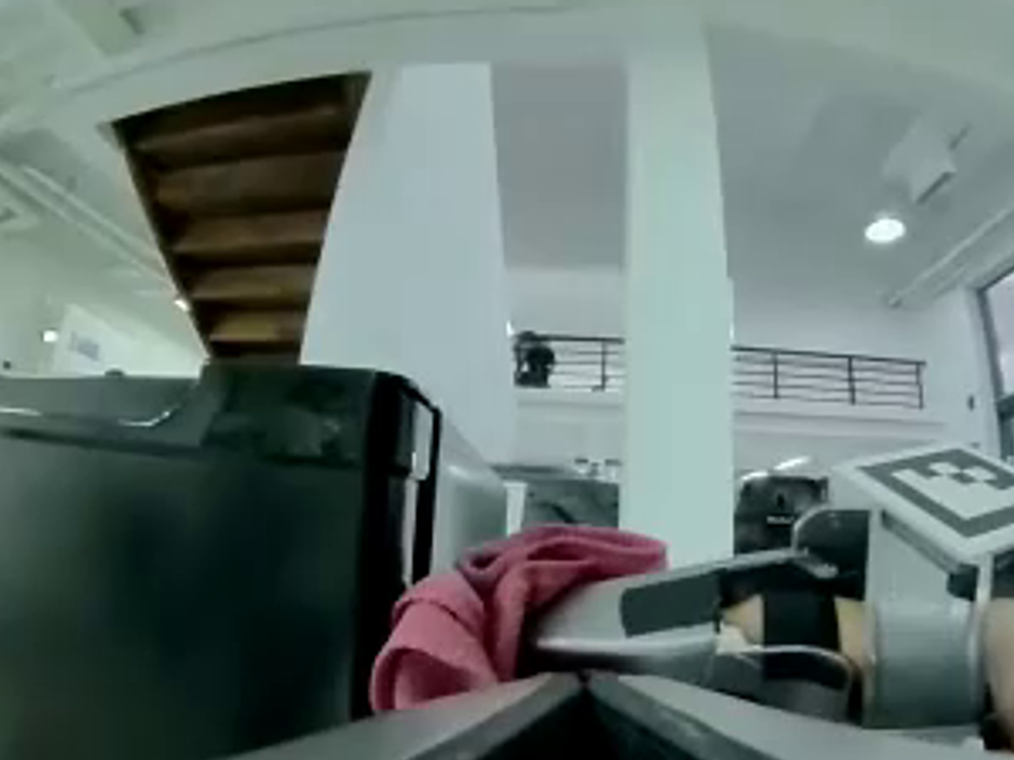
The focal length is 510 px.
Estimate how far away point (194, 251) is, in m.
2.202
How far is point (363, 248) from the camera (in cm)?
143.7
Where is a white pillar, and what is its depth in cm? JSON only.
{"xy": [681, 440], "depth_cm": 101.5}
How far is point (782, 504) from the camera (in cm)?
192.1
